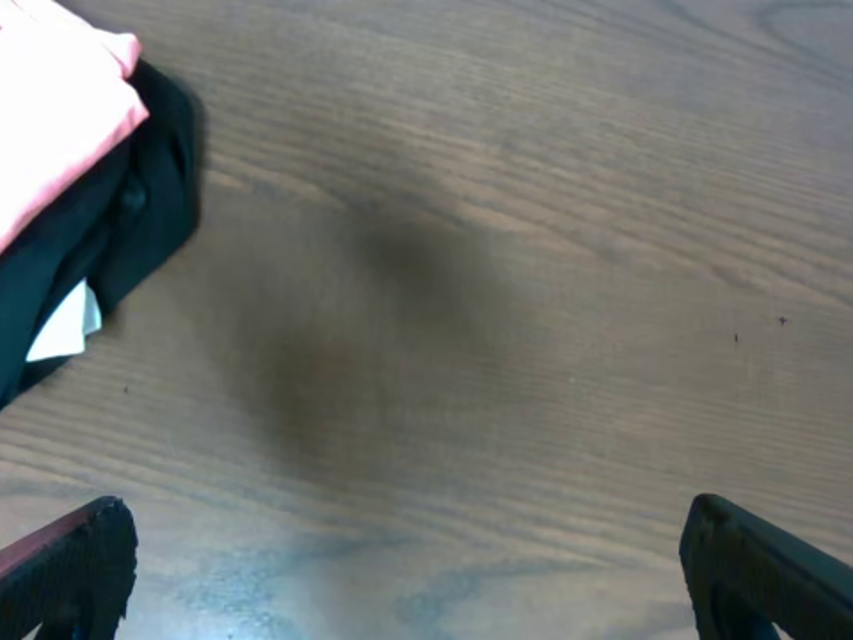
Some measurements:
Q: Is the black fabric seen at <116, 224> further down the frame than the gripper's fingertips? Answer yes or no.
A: no
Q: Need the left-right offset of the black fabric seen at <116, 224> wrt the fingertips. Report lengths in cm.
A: left 14.0 centimeters
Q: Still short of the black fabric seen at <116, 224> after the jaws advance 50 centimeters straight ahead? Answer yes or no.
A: no
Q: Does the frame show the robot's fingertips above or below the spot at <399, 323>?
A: below
